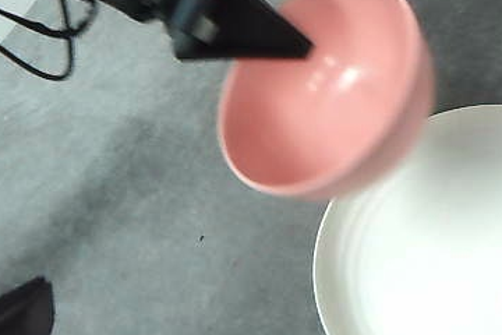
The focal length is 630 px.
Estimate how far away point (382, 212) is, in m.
0.427
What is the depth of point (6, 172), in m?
0.670
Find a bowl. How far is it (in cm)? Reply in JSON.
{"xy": [314, 126], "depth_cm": 39.7}
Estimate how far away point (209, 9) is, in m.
0.328
